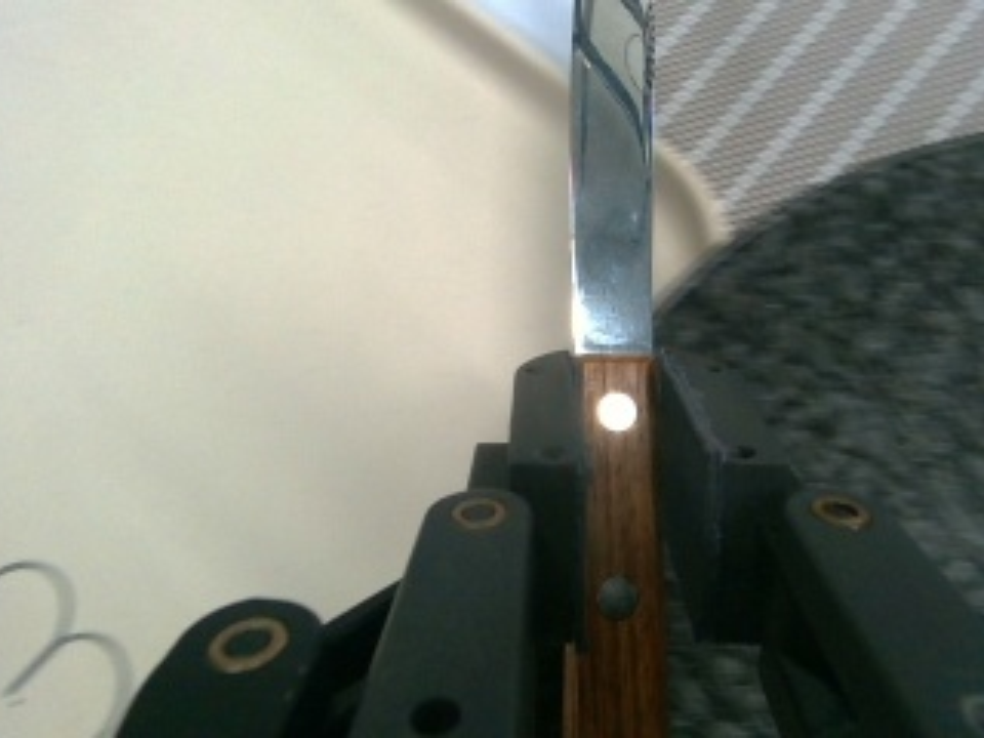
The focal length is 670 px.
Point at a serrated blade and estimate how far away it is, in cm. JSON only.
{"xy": [604, 90], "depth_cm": 10.4}
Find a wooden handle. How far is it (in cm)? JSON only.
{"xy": [616, 668], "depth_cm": 8.6}
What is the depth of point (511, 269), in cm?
15.5
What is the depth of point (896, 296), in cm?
12.5
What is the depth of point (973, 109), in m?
0.152
